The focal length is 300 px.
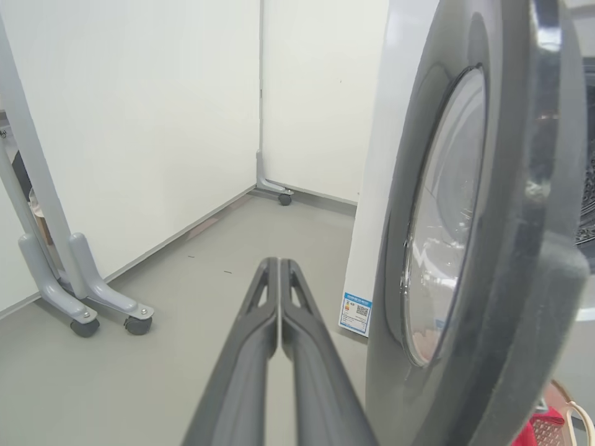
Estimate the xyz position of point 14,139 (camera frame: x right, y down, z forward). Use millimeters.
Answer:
(-639, -190, 646)

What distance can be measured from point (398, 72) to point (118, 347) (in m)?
0.808

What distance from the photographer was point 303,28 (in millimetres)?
1100

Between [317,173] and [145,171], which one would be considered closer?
[145,171]

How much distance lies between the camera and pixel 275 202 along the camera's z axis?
1.461 meters

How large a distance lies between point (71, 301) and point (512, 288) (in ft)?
3.023

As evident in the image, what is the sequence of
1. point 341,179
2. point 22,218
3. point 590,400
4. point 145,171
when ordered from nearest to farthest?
point 590,400 → point 22,218 → point 145,171 → point 341,179

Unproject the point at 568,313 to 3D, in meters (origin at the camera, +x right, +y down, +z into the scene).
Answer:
(0.100, 0.034, 0.111)

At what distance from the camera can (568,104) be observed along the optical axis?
114mm

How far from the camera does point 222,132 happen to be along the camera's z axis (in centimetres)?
114.1

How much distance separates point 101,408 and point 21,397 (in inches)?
6.66

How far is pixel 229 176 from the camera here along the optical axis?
1242 mm

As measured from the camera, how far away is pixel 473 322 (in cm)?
12.1

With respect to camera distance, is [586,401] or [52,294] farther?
[52,294]

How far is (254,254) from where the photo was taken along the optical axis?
3.477 feet

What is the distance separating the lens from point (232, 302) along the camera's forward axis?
84.4cm

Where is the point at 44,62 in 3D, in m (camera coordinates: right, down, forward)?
(-0.523, -0.333, 0.599)

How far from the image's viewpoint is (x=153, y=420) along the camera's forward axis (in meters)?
0.541

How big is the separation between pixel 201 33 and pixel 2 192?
0.698m

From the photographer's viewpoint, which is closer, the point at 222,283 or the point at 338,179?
the point at 222,283

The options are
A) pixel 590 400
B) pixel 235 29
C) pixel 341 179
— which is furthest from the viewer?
pixel 341 179

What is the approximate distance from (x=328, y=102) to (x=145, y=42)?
0.645m

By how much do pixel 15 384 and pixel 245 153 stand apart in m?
1.036
